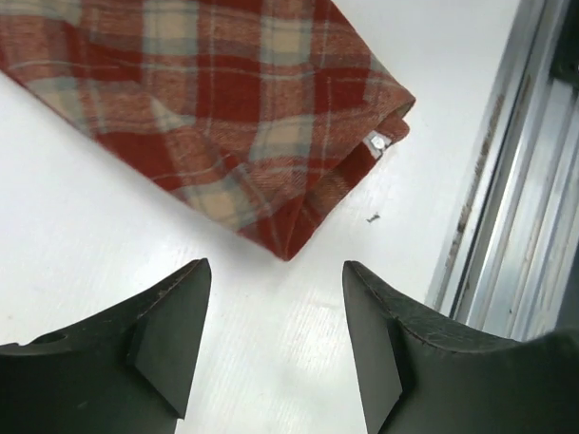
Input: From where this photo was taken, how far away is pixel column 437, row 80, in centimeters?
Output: 34.6 centimeters
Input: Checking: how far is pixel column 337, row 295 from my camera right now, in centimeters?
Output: 31.8 centimeters
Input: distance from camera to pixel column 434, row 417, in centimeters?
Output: 6.1 centimeters
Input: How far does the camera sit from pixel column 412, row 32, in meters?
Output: 0.345 meters
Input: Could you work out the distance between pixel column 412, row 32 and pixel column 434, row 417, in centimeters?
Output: 36.1 centimeters
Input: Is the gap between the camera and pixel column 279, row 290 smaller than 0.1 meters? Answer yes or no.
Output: No
